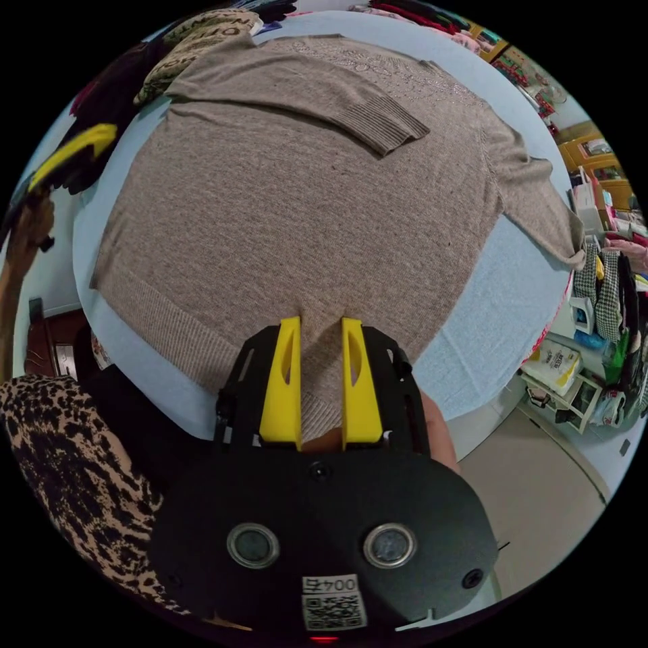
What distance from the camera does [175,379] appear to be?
0.191m

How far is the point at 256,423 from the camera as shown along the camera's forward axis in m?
0.062

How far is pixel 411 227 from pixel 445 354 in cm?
12.9

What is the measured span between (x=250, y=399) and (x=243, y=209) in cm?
16.1

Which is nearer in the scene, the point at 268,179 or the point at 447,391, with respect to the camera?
the point at 268,179

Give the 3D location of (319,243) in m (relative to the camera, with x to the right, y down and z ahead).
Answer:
(-0.004, -0.071, 0.148)

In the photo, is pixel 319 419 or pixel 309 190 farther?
pixel 319 419

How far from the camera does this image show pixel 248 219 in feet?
0.474

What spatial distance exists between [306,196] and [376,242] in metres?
0.073

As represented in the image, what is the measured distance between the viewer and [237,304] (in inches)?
6.42

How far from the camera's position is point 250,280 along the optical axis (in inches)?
6.20

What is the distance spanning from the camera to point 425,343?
16.4cm

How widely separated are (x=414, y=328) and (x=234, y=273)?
17.3 centimetres

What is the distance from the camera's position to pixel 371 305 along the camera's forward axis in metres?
0.159

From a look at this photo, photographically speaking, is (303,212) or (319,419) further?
(319,419)

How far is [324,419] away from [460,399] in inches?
6.43

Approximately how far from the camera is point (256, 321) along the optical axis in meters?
0.166

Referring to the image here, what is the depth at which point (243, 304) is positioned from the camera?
0.534ft

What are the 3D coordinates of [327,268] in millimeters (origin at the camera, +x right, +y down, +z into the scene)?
(2, -49, 153)

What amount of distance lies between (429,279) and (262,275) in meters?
0.149

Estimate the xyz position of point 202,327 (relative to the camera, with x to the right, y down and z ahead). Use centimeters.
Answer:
(-12.6, -0.1, 17.0)
